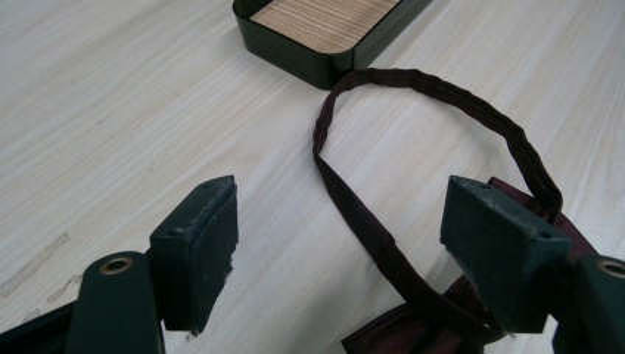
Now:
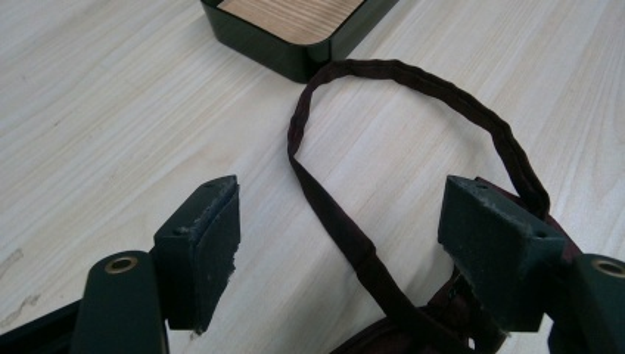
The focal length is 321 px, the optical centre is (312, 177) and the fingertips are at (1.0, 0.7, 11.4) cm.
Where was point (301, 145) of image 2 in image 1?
[324, 146]
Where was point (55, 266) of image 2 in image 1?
[97, 249]
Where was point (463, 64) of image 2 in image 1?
[479, 74]
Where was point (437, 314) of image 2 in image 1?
[454, 302]
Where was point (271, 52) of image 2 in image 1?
[298, 61]
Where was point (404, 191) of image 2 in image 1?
[422, 190]
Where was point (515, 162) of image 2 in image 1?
[528, 164]
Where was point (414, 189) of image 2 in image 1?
[432, 189]
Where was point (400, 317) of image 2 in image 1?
[419, 303]
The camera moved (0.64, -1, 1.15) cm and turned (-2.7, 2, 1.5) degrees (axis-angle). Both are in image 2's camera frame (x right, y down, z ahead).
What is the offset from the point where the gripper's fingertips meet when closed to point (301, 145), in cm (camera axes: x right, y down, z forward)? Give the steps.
Match in image 1: (324, 146)
Lens distortion: small
With the camera's turn undone = (324, 146) rotated by (2.7, -2, -1.5) degrees = (312, 131)
Shift in y = 131 - 145 = -14 px
Pixels from centre = 131 - 177 = -46 px
Depth = (focal length * move down - pixels from centre * move ahead) / shift = (321 * (-1) - (-46) * 1.15) / (-14) = (-321 - (-52.9)) / (-14) = -268.1 / (-14) = 19.2 cm
Right of the camera = (x - centre x) * depth / focal length = (301 - 312) * 19.2 / 321 = -0.7 cm
Down from the camera = (y - centre y) * depth / focal length = (145 - 177) * 19.2 / 321 = -1.9 cm
From the fingertips = (right, down, depth) - fingertips = (-0.7, -1.9, 19.2) - (1.0, 0.7, 11.4) = (-1.7, -2.6, 7.8) cm
Would the fingertips close on that exact spot? no
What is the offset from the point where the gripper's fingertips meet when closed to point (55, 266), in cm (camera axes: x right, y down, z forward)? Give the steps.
Match in image 1: (97, 249)
Lens distortion: small
With the camera's turn undone = (97, 249) rotated by (2.7, -2, -1.5) degrees = (84, 241)
Shift in x = 84 - 55 = 29 px
Pixels from centre = 84 - 312 = -228 px
Depth = (focal length * move right - pixels from centre * move ahead) / shift = (321 * 0.64 - (-228) * 1.15) / 29 = (205.44 - (-262.2)) / 29 = 467.64 / 29 = 16.1 cm
Right of the camera ≈ -13.1 cm
Down from the camera ≈ 4.5 cm
From the fingertips = (right, down, depth) - fingertips = (-13.1, 4.5, 16.1) - (1.0, 0.7, 11.4) = (-14.1, 3.8, 4.7) cm
Would the fingertips close on that exact spot? no
